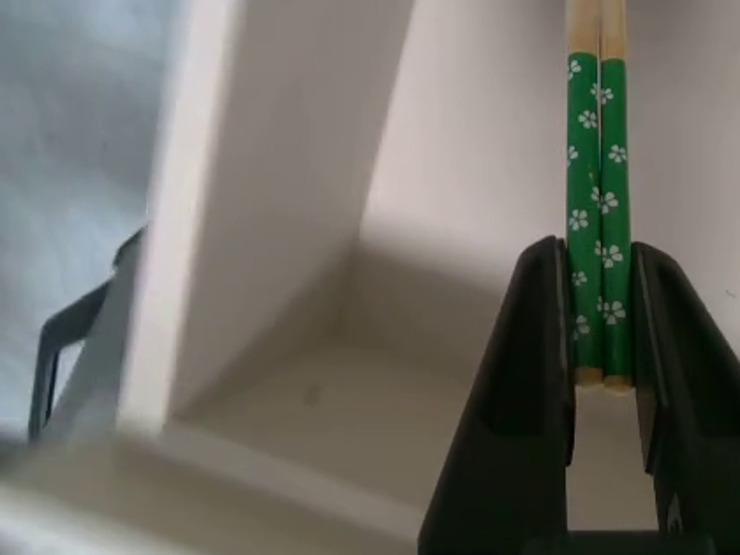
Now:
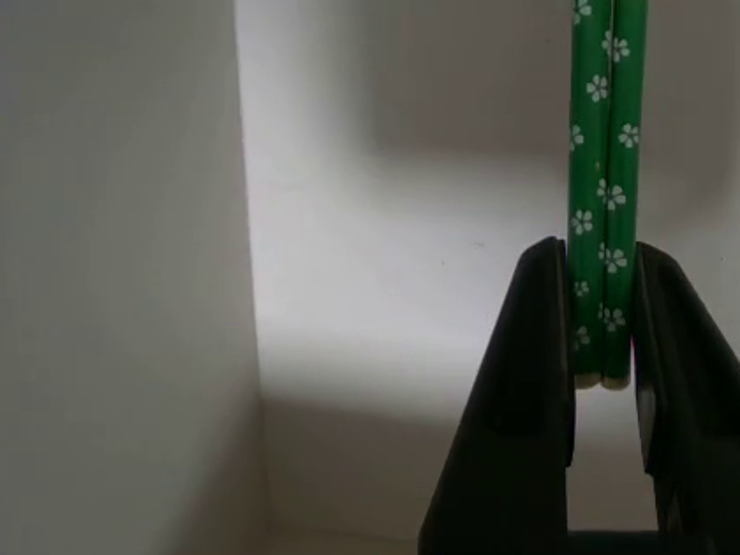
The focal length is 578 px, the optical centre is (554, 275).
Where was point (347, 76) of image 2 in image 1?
[445, 86]
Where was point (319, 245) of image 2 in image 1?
[408, 169]
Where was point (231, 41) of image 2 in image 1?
[395, 60]
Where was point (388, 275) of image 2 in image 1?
[440, 191]
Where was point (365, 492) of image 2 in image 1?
[395, 324]
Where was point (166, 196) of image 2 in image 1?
[355, 117]
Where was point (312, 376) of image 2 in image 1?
[384, 243]
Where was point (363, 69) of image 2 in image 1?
[453, 84]
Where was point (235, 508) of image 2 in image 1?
[325, 306]
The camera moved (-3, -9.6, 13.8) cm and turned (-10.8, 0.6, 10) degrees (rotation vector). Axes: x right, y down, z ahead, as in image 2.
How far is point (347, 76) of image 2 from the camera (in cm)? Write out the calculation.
Match in image 1: (445, 86)
Lens distortion: small
With the camera's turn undone = (445, 86) rotated by (10.8, -0.6, -10) degrees = (386, -19)
Disparity in y = -19 - 76 = -95 px
Pixels from centre = -19 - 275 = -294 px
Depth = (focal length * move down - pixels from centre * move ahead) / disparity = (578 * (-9.6) - (-294) * 13.8) / (-95) = (-5548.8 - (-4057.2)) / (-95) = -1491.6 / (-95) = 15.7 cm
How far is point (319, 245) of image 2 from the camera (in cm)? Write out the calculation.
Match in image 1: (408, 169)
Lens distortion: small
With the camera's turn undone = (408, 169) rotated by (10.8, -0.6, -10) degrees = (367, 81)
Disparity in y = 81 - 245 = -164 px
Pixels from centre = 81 - 275 = -194 px
Depth = (focal length * move down - pixels from centre * move ahead) / disparity = (578 * (-9.6) - (-194) * 13.8) / (-164) = (-5548.8 - (-2677.2)) / (-164) = -2871.6 / (-164) = 17.5 cm
